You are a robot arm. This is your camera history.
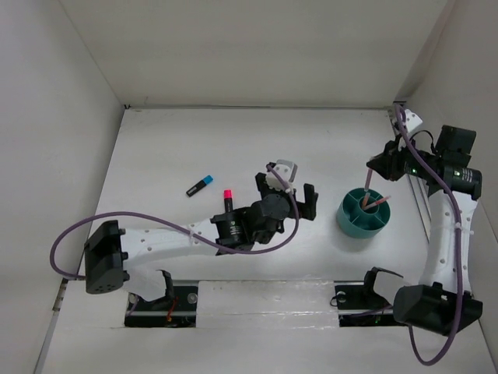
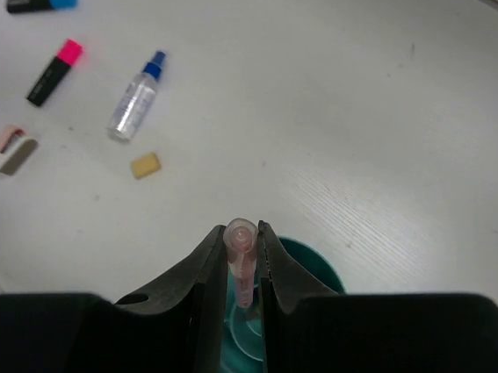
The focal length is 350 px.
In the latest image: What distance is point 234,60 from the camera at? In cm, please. 48.1 cm
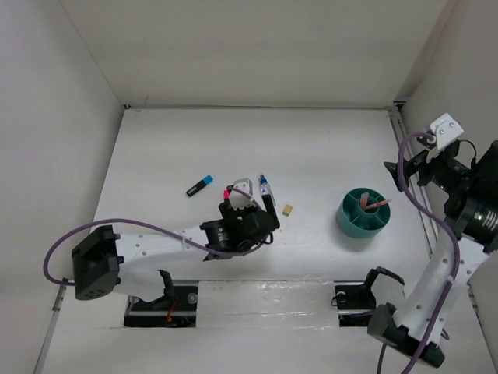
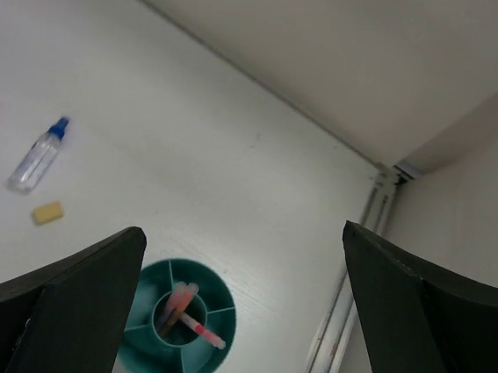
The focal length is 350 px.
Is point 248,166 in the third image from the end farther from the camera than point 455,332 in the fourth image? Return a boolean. True
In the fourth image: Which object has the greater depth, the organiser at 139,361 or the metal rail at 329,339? The metal rail
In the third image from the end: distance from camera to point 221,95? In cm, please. 47.0 cm
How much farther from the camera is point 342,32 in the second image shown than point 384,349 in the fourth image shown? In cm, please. 37.4 cm
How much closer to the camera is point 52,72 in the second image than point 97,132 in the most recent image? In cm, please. 9.6 cm
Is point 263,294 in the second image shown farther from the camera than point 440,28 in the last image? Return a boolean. False
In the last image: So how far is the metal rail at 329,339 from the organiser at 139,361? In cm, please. 31.1 cm
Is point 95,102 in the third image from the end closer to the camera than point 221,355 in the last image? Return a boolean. False
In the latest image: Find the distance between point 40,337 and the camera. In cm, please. 7.9 cm
